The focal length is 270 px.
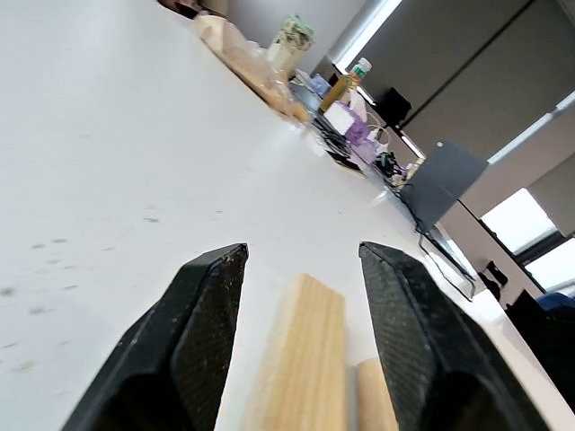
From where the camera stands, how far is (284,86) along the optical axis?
0.50 metres

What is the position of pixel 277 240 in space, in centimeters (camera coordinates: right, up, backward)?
(-1.5, -0.5, -20.2)

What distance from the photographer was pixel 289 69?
2.380 ft

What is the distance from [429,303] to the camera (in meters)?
0.06

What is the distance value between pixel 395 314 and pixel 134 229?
11.6 cm

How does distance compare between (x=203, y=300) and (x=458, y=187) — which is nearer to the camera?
(x=203, y=300)

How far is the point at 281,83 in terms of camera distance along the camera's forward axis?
491mm

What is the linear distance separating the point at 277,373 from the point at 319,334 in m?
0.03

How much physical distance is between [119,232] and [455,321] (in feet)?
0.42

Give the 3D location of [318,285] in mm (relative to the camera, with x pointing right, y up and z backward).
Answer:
(13, -31, -161)

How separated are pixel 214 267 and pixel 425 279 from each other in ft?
0.18

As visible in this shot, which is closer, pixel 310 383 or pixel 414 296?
pixel 414 296

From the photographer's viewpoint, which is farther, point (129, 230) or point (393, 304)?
point (129, 230)

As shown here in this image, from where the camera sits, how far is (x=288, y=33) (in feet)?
2.13

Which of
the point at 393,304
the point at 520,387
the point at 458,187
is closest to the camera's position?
the point at 520,387

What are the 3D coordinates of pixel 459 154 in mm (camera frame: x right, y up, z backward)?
(466, 226, -787)

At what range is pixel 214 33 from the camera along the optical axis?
41.8 centimetres

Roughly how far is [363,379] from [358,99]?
0.80m

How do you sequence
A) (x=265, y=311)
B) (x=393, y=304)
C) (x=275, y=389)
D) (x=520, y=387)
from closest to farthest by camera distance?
(x=520, y=387) → (x=393, y=304) → (x=275, y=389) → (x=265, y=311)

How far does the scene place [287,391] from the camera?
0.334 feet

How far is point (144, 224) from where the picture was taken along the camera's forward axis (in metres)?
0.13

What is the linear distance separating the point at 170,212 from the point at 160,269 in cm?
3.9

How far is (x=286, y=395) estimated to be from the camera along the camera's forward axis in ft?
0.33
